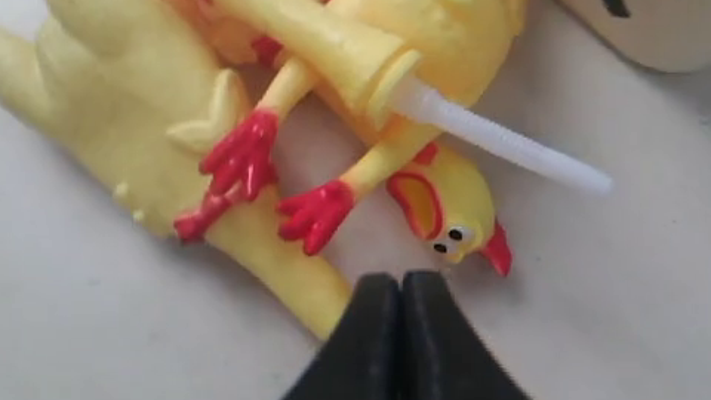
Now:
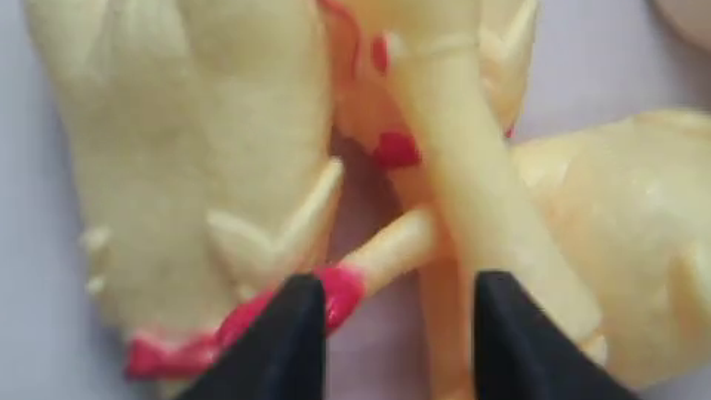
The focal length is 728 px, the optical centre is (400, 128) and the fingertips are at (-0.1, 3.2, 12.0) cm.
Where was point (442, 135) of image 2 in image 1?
[261, 10]
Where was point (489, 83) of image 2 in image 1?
out of view
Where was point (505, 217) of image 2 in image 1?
[319, 26]
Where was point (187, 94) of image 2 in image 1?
[108, 79]
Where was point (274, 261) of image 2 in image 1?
[215, 129]
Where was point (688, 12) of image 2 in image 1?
out of view
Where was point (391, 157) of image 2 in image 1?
[267, 53]
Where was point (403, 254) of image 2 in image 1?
[290, 87]
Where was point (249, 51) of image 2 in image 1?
[122, 34]
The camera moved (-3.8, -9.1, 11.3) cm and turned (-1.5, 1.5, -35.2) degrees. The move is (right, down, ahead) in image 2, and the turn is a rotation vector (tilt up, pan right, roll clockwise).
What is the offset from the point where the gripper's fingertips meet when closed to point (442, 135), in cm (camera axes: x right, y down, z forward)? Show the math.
Same point in image 1: (261, 10)
Lens distortion: small
With the camera's turn undone = (261, 10) rotated by (1.5, -1.5, 35.2) degrees = (342, -74)
Disparity in y = -74 - 135 = -209 px
Pixels from centre = -74 - 128 = -202 px
Depth = (focal length * move down - pixels from centre * move ahead) / disparity = (728 * (-9.1) - (-202) * 11.3) / (-209) = (-6624.8 - (-2282.6)) / (-209) = -4342.2 / (-209) = 20.8 cm
Right of the camera = (x - centre x) * depth / focal length = (442 - 400) * 20.8 / 728 = 1.2 cm
Down from the camera = (y - centre y) * depth / focal length = (135 - 128) * 20.8 / 728 = 0.2 cm
Offset = (right, down, depth) - fingertips = (1.2, 0.2, 20.8) - (-0.1, 3.2, 12.0) = (1.3, -3.0, 8.8) cm
Would the fingertips close on that exact spot? no
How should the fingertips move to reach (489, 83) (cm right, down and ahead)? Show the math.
Same point in image 1: out of view, so can't triangulate
Estimated depth ~ 24.3 cm
Right of the camera = (x - centre x) * depth / focal length = (489 - 400) * 24.3 / 728 = 3.0 cm
Down from the camera = (y - centre y) * depth / focal length = (83 - 128) * 24.3 / 728 = -1.5 cm
Offset = (right, down, depth) - fingertips = (3.0, -1.5, 24.3) - (-0.1, 3.2, 12.0) = (3.1, -4.7, 12.3) cm
Would the fingertips close on that exact spot? no
